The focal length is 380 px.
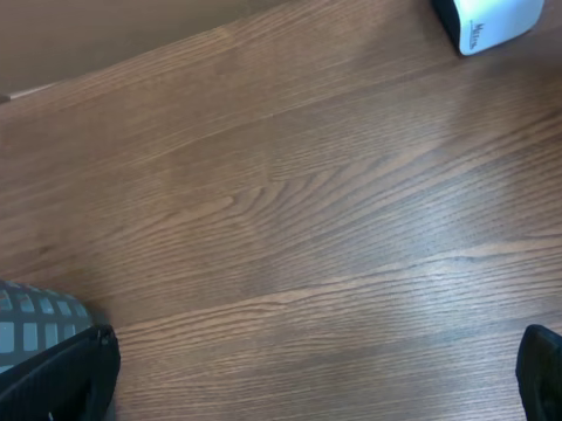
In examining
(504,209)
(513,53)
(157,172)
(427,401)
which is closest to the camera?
(427,401)

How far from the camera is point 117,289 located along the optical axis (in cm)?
47.1

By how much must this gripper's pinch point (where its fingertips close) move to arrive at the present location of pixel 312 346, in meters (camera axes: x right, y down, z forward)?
(0.025, 0.104, 0.288)

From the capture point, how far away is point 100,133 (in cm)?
54.9

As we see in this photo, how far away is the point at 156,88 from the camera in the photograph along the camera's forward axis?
54.2 centimetres

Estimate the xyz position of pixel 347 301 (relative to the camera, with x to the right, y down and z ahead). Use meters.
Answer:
(0.068, 0.093, 0.384)

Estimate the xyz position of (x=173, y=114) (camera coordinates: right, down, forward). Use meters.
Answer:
(-0.142, -0.129, 0.521)

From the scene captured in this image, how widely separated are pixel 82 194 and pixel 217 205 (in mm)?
200

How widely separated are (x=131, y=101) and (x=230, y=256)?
27.9cm

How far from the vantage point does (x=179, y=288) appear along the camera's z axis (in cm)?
44.6

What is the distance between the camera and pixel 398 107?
42.6 cm

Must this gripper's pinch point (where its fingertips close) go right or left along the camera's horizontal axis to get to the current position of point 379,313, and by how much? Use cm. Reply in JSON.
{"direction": "right", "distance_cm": 9.2}

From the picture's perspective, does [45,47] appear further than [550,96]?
Yes

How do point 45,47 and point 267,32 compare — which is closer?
point 267,32

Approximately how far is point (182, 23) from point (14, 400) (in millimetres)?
580

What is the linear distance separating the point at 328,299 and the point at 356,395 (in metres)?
0.09

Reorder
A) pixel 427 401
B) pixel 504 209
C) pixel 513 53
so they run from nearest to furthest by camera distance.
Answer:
pixel 427 401 < pixel 504 209 < pixel 513 53

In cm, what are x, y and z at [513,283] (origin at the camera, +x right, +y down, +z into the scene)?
(22.0, 7.0, 34.1)

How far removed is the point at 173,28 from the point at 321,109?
27.0cm

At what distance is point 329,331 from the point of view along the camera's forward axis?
0.38 meters

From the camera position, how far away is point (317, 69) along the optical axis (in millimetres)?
473

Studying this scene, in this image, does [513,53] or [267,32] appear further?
[267,32]

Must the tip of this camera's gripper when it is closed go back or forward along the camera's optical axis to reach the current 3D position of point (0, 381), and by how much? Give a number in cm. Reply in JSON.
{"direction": "back", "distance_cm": 2.4}

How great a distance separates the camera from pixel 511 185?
365mm

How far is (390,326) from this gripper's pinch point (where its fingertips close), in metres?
0.30

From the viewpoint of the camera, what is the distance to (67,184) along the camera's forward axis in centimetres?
54.2

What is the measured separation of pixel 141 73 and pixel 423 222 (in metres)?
0.44
